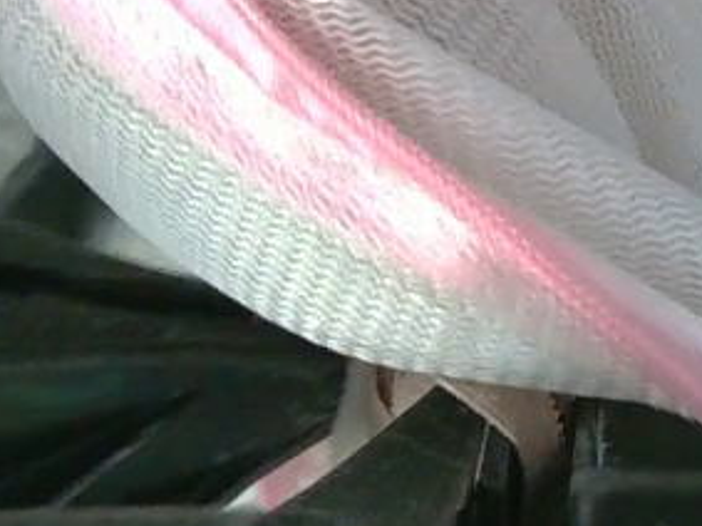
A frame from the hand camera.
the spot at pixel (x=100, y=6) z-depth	9.9 cm.
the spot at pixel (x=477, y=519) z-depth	7.6 cm.
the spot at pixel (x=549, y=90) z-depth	10.6 cm.
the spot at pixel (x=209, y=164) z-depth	10.0 cm.
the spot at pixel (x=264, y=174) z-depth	9.8 cm.
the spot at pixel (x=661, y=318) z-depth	9.9 cm.
